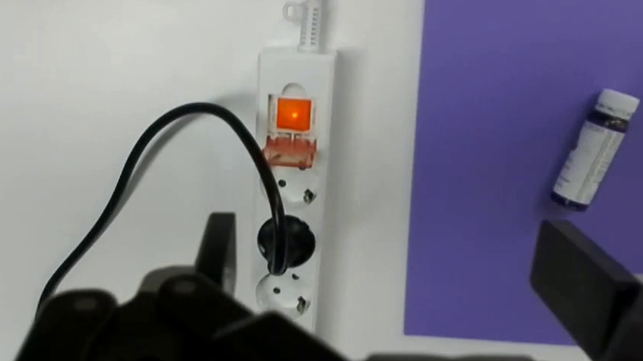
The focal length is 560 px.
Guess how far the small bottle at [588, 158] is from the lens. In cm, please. It's roughly 35.5 centimeters from the lens.
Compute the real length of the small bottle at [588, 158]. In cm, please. Roughly 7.8 centimeters.
